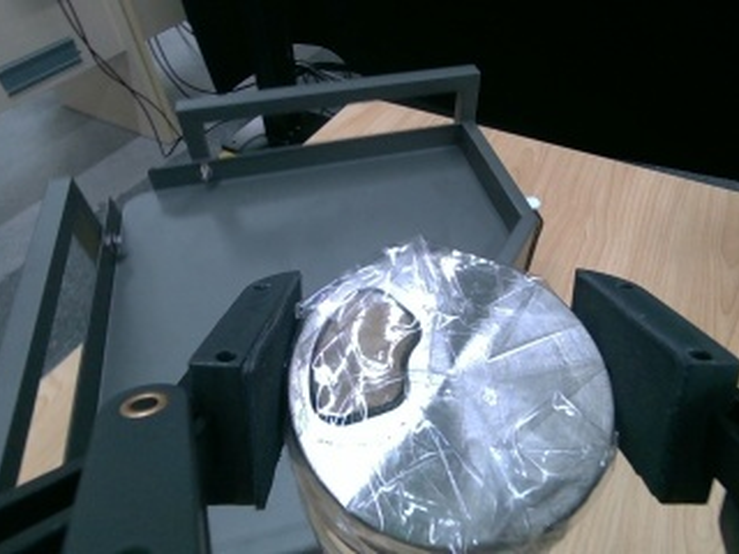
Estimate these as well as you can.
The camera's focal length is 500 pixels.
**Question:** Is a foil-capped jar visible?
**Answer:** yep

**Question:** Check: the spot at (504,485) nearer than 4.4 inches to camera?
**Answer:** yep

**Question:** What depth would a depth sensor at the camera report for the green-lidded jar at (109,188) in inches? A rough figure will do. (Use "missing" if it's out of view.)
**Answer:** missing

